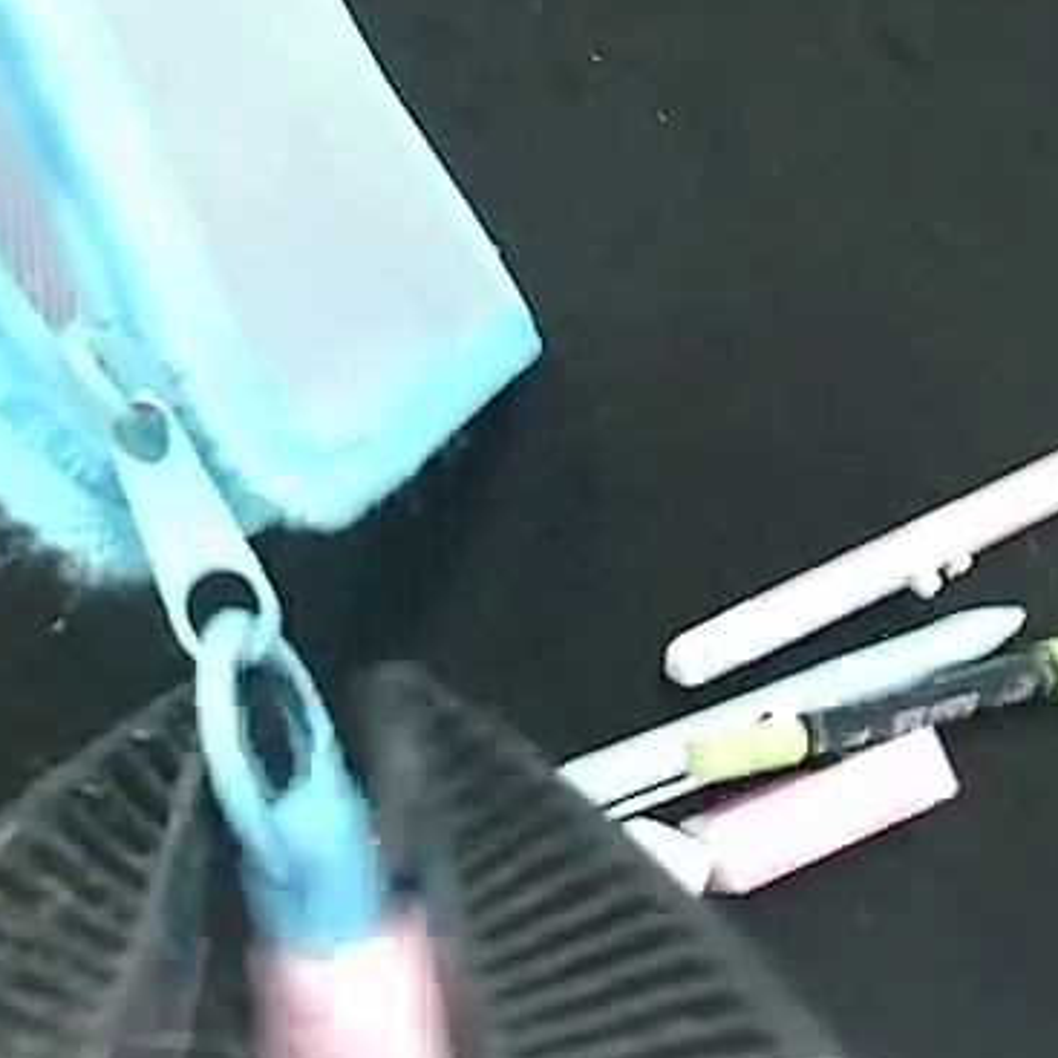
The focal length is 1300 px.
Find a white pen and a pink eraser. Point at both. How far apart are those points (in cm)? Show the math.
White pen: at (935, 549), depth ≈ 29.5 cm
Pink eraser: at (788, 825), depth ≈ 27.5 cm
Gap in the image plane ≈ 7.0 cm
Depth gap = 29.5 - 27.5 = 2.0 cm
Total distance = sqrt(gap in the image plane^2 + depth gap^2) = sqrt(7.0^2 + 2.0^2) = 7.3 cm
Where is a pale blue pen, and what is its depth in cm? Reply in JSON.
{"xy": [632, 774], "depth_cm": 26.8}
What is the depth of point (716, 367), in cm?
30.7
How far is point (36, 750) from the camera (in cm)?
25.4
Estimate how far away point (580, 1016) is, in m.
0.087
